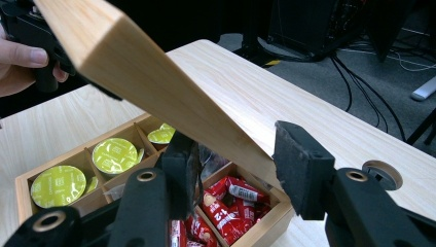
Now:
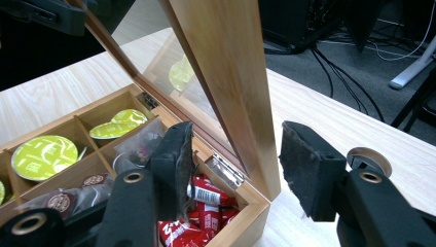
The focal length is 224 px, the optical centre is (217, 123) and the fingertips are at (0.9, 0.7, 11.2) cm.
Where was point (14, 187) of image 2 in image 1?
[97, 178]
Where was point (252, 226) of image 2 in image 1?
[282, 220]
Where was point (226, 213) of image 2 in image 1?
[259, 209]
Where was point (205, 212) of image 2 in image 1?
[244, 206]
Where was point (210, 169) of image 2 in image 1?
[247, 172]
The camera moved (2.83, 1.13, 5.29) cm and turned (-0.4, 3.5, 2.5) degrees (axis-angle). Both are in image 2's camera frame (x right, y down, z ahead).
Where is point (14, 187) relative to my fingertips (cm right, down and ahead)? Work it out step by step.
Same point in image 1: (97, 178)
Lens distortion: small
Without the rotation = (97, 178) rotated by (0.4, -3.5, -2.5) degrees = (82, 184)
Shift in x = 82 - 14 = 68 px
Pixels from centre = 82 - 217 = -135 px
Depth = (focal length * move right - pixels from centre * move ahead) / shift = (224 * 2.83 - (-135) * 5.29) / 68 = (633.92 - (-714.15)) / 68 = 1348.07 / 68 = 19.8 cm
Right of the camera: about -18.1 cm
Down from the camera: about 5.8 cm
From the fingertips = (right, down, depth) - fingertips = (-18.1, 5.8, 19.8) - (0.9, 0.7, 11.2) = (-19.0, 5.1, 8.6) cm
Between the fingers? no
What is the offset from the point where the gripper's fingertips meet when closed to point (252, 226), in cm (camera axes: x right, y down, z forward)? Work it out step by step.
Same point in image 1: (282, 220)
Lens distortion: small
Without the rotation = (282, 220) rotated by (0.4, -3.5, -2.5) degrees = (271, 214)
Shift in x = 271 - 252 = 19 px
Pixels from centre = 271 - 217 = 54 px
Depth = (focal length * move right - pixels from centre * move ahead) / shift = (224 * 2.83 - 54 * 5.29) / 19 = (633.92 - 285.66) / 19 = 348.26 / 19 = 18.3 cm
Right of the camera = (x - centre x) * depth / focal length = (252 - 217) * 18.3 / 224 = 2.9 cm
Down from the camera = (y - centre y) * depth / focal length = (226 - 123) * 18.3 / 224 = 8.4 cm
From the fingertips = (right, down, depth) - fingertips = (2.9, 8.4, 18.3) - (0.9, 0.7, 11.2) = (2.0, 7.7, 7.1) cm
Between the fingers? no
